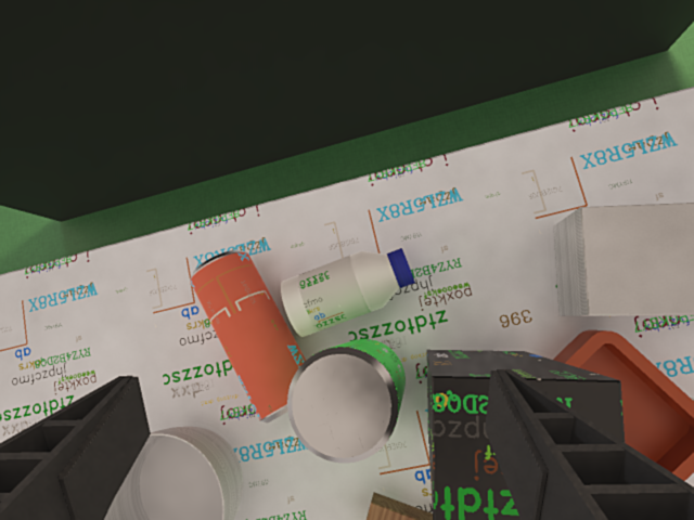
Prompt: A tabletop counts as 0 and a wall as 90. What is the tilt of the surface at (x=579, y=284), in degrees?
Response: 90 deg

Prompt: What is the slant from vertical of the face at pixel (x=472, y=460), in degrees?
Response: 90 deg

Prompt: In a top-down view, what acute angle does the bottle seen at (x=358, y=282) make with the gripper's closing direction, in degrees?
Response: 19 deg

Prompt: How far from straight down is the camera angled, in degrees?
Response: 12 deg

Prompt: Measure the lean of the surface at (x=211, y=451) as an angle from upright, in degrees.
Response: 3 deg

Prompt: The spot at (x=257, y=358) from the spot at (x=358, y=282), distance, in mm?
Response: 95 mm

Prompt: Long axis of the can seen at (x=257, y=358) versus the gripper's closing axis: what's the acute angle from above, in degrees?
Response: 61 deg

